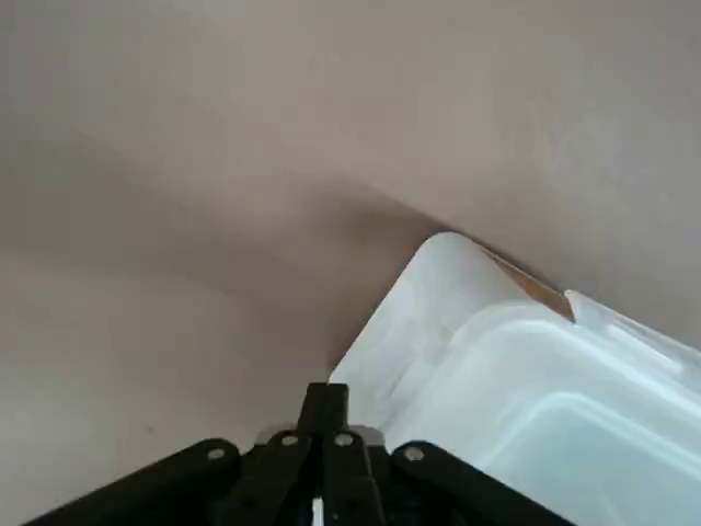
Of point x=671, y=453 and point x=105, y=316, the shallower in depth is point x=671, y=453.
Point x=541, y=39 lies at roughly 206 mm from the camera.
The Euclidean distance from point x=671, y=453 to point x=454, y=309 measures 80 mm.
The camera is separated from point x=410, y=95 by 213 mm.
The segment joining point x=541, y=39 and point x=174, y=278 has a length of 232 mm.
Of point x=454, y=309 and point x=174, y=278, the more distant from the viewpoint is point x=174, y=278.
